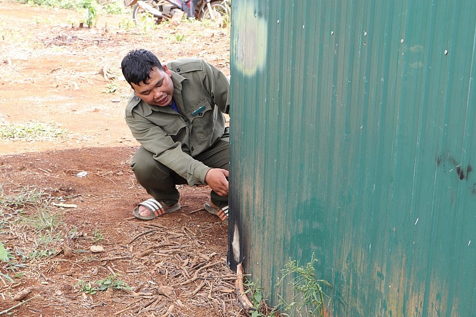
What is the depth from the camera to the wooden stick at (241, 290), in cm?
282.6
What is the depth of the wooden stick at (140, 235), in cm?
347.3
